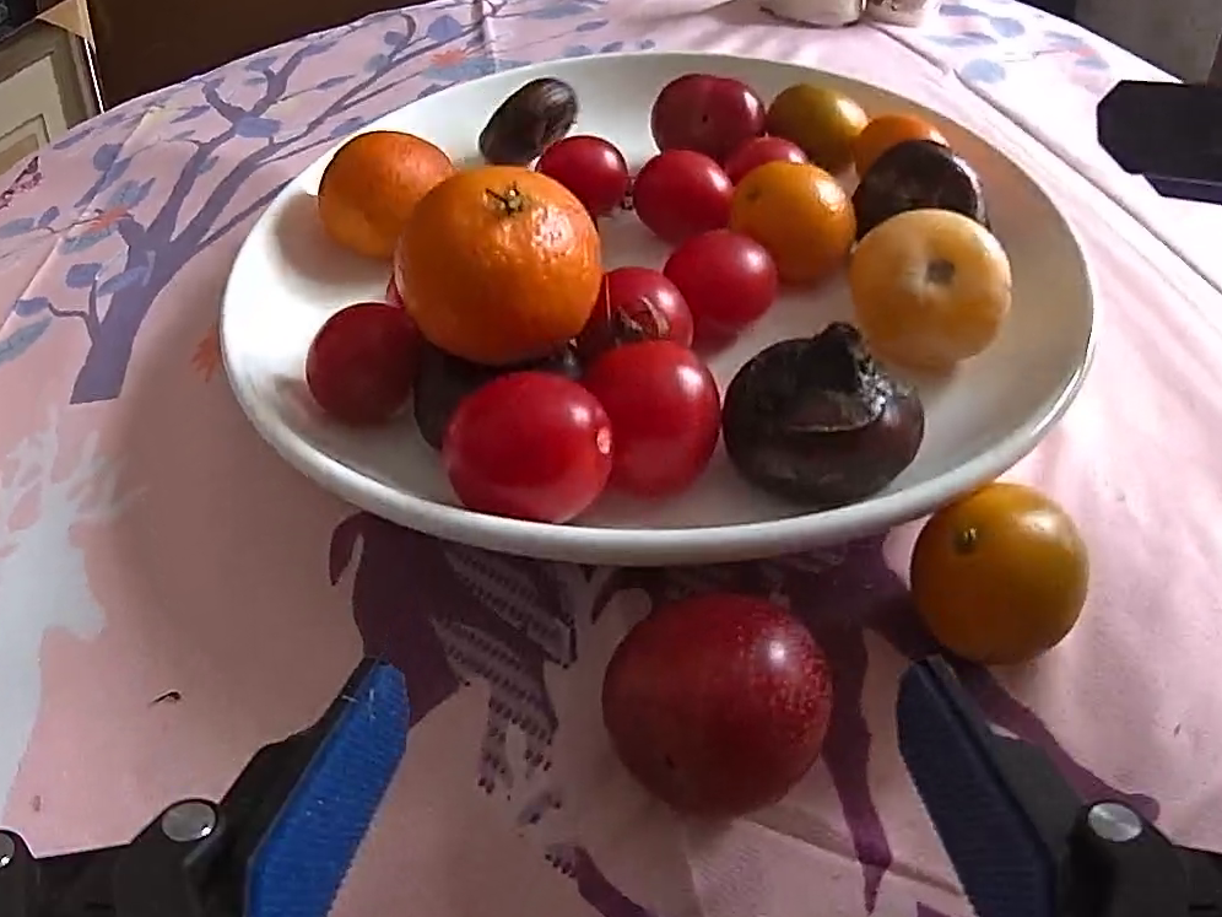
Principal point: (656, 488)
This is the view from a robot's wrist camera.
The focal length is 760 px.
What are the camera-frame x, y, z coordinates of the red plum, in mm? The axes are x right, y down, z forward. 10, 35, 113
